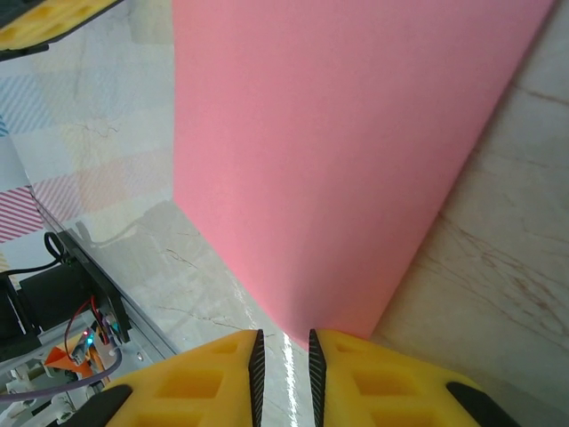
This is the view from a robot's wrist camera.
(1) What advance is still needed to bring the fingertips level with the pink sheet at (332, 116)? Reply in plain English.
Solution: The approach-axis offset between the TCP and the pink sheet at (332, 116) is 9 millimeters.
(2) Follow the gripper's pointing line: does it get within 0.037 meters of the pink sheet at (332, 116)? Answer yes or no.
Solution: no
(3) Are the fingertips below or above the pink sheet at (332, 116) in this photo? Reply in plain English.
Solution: In the photo, the fingertips are below the pink sheet at (332, 116).
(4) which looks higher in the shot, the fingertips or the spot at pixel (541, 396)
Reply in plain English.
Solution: The fingertips are higher in the shot.
